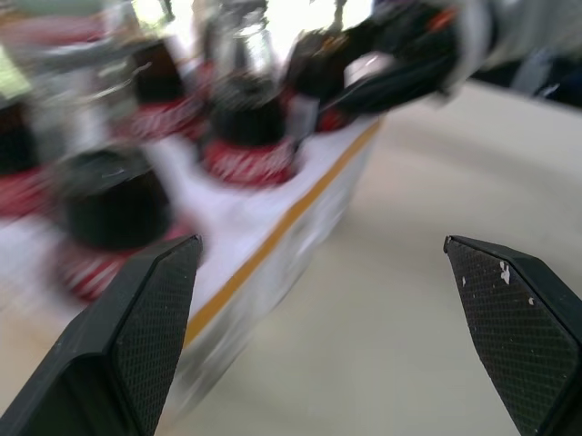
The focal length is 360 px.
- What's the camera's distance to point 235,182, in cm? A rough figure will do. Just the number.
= 20
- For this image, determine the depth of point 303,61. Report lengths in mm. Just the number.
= 233
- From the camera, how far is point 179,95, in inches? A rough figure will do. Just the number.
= 9
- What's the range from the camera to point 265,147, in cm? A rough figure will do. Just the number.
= 20
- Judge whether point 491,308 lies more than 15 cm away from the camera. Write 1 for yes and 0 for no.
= 0
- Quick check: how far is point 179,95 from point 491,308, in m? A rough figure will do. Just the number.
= 0.21
